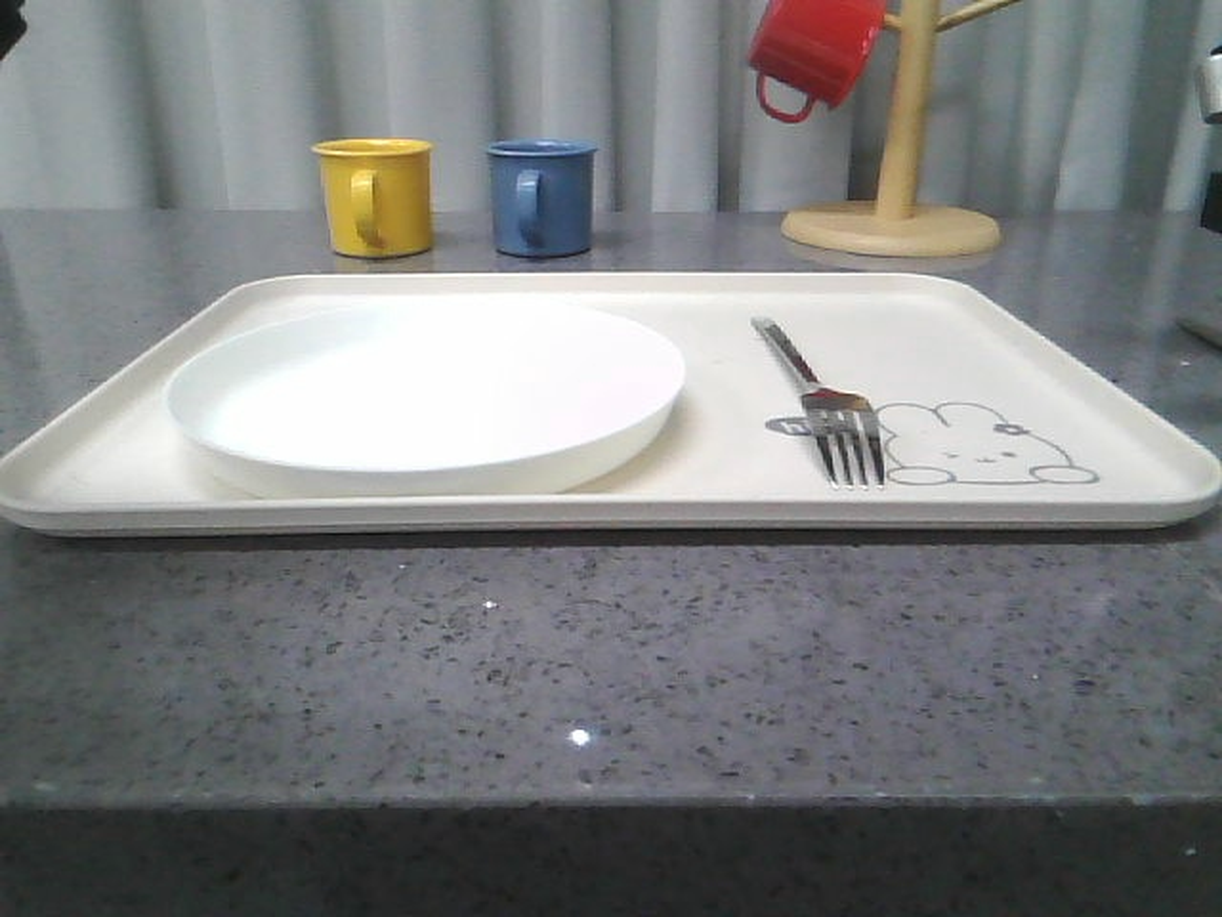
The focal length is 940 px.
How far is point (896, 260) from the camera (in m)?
0.617
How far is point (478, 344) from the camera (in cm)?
42.7
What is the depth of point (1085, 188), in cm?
76.7
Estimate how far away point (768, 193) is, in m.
0.778
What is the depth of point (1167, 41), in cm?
78.9
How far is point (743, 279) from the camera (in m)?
0.505
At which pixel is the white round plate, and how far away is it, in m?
(256, 405), 0.362 m
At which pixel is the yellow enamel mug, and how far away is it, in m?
(377, 188), 0.589 m
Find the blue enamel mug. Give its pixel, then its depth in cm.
(541, 186), 59.2 cm
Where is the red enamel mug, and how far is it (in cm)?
(820, 48), 60.8 cm
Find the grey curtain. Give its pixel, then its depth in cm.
(107, 106), 74.7 cm
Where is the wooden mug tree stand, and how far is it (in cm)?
(892, 224), 66.5 cm
